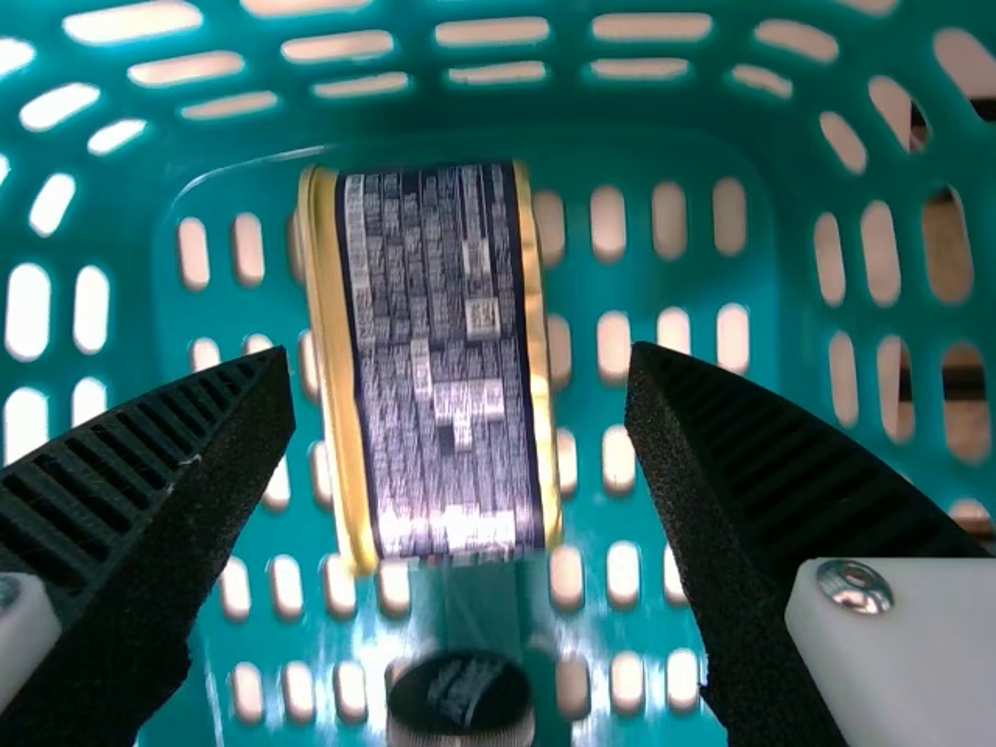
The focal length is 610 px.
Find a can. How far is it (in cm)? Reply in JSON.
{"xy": [438, 366], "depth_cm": 13.2}
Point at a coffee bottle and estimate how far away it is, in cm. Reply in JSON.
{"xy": [462, 691], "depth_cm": 15.7}
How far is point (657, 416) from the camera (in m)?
0.113
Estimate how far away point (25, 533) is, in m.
0.077
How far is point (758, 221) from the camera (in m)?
0.177
